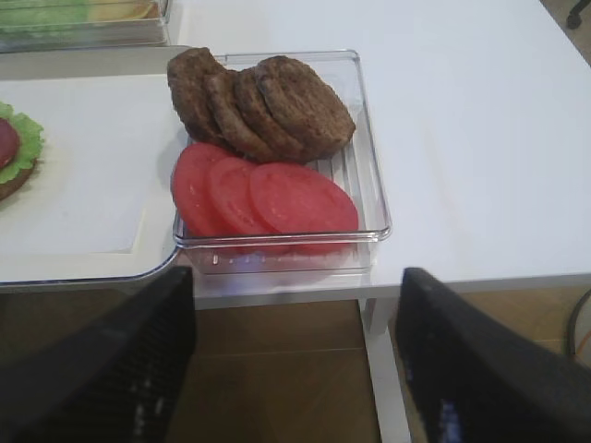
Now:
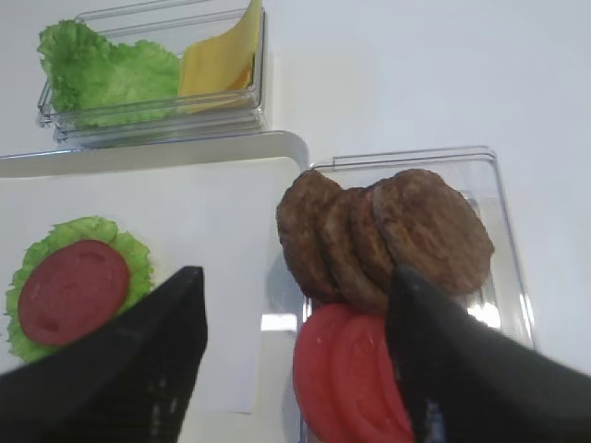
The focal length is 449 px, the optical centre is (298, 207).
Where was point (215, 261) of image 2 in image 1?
[109, 146]
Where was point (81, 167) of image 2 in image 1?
out of view
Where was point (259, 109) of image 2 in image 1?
[163, 23]
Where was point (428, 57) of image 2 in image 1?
[316, 17]
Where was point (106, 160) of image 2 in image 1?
[9, 67]
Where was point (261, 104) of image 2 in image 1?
[166, 20]
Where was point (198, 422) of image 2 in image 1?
[75, 262]
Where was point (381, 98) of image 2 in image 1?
[275, 40]
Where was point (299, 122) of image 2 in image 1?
hidden
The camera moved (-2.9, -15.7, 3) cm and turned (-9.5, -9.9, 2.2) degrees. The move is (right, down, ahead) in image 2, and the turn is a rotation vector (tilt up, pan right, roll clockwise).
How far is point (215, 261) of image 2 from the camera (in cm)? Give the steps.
Match in image 1: (109, 146)
Lens distortion: small
Without the rotation = (109, 146) rotated by (9.5, 9.9, -2.2) degrees = (187, 79)
Disparity in y = 79 - 261 = -182 px
Pixels from centre = 79 - 207 = -128 px
Depth = (focal length * move down - pixels from centre * move ahead) / disparity = (449 * (-15.7) - (-128) * 3) / (-182) = (-7049.3 - (-384)) / (-182) = -6665.3 / (-182) = 36.6 cm
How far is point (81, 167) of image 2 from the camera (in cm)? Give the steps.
Match in image 1: out of view, so can't triangulate
Estimated depth: about 43.6 cm
